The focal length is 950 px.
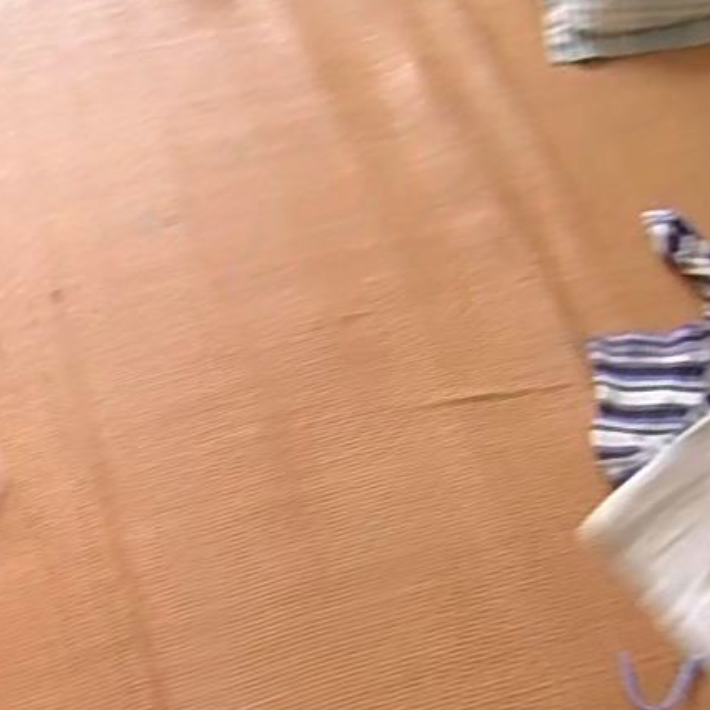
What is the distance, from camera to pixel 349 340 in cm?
101.2

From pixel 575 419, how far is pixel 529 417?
47mm

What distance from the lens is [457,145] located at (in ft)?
3.741

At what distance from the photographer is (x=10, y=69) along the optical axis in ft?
3.734

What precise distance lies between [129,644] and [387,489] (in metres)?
0.287

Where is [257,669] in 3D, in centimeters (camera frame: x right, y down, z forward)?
(-8.8, 27.9, 82.3)

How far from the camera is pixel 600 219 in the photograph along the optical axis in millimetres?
1099

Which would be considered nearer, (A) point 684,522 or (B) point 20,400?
(A) point 684,522

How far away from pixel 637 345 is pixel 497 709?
41.1cm

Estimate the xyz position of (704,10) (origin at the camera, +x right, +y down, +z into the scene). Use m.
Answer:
(0.430, -0.425, 1.236)

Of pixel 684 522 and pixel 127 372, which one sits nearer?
pixel 684 522

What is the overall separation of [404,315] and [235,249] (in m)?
0.201

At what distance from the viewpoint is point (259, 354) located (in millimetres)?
985

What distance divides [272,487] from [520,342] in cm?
32.0

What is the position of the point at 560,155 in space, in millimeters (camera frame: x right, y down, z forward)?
(233, -226, 1120)

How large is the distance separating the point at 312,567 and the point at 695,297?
1.691 ft

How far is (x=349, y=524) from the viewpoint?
35.60 inches

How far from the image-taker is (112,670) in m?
0.804

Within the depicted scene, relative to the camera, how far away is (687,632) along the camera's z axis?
0.788 metres

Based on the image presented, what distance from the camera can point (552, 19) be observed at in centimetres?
123.8
